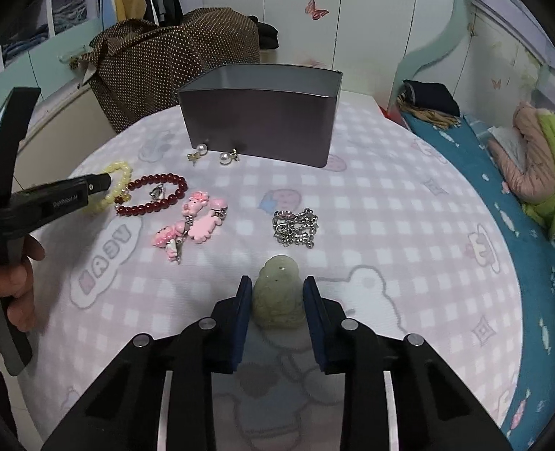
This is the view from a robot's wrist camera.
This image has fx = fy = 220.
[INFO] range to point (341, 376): 9.6 cm
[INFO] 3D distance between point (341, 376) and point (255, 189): 14.5 cm
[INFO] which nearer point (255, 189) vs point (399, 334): point (399, 334)
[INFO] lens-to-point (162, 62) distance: 43.9 cm
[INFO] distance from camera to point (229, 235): 15.0 cm
